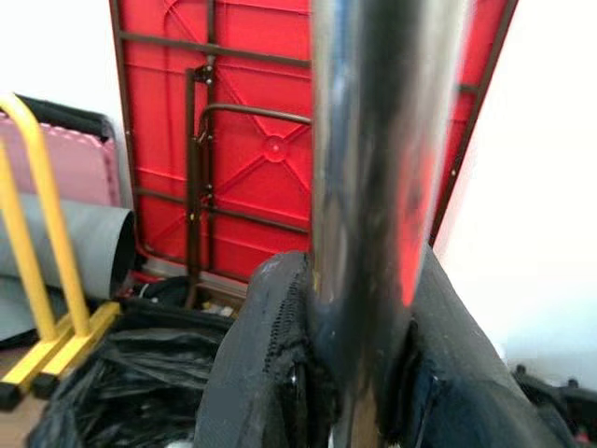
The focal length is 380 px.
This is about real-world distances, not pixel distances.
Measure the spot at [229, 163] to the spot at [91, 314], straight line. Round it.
The distance is about 0.69 m.

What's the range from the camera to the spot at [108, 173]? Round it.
Close to 1.16 m.

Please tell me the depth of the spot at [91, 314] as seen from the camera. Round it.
Roughly 1.21 m.

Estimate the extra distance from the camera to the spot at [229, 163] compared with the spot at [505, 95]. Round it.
My estimate is 0.18 m.

